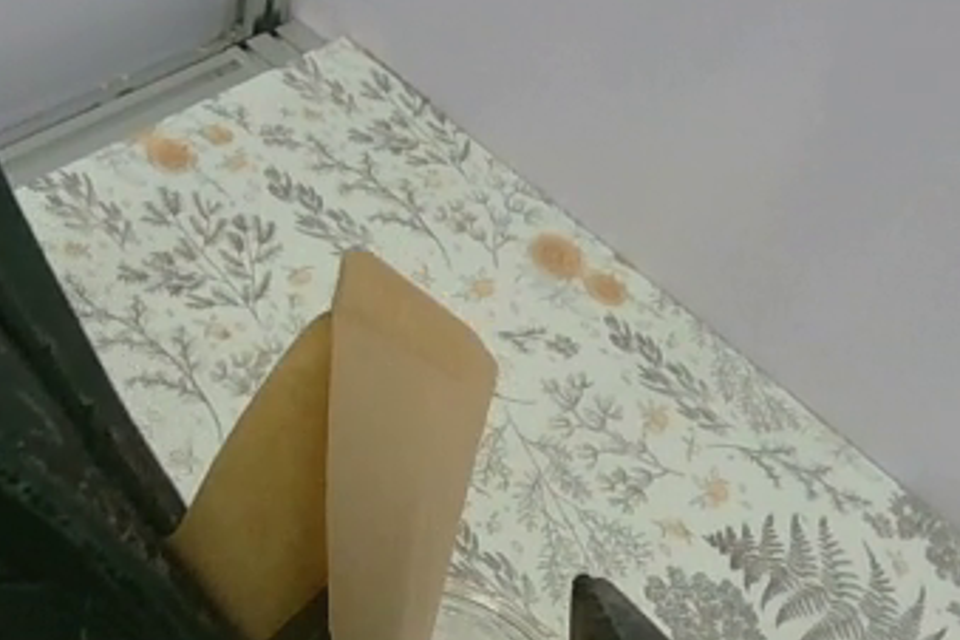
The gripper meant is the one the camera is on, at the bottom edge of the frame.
Prompt: For the next grasp on the beige holder located at (335, 485), shift left or shift right? Format: JSON
Response: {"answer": "left"}

Prompt: How far away from the viewer does the beige holder located at (335, 485) sit in cm? Roughly is fine. Format: JSON
Response: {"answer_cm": 13}

